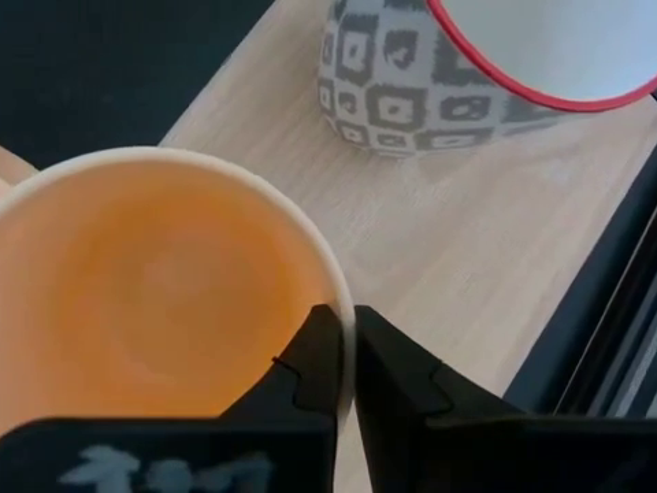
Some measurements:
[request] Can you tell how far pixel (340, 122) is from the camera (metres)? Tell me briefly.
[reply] Measured from the camera, pixel (340, 122) is 0.160 m away.
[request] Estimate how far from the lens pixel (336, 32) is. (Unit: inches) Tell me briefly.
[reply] In this image, the depth of pixel (336, 32) is roughly 5.1 in.
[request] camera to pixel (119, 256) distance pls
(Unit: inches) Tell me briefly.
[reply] Seen from the camera, pixel (119, 256) lies at a depth of 4.8 in.
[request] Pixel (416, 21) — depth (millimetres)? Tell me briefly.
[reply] The camera is separated from pixel (416, 21) by 93 mm.
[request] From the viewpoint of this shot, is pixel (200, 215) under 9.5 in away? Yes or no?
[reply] Yes
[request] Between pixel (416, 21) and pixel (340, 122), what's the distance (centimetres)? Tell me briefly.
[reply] The vector from pixel (416, 21) to pixel (340, 122) has a length of 6.8 cm.
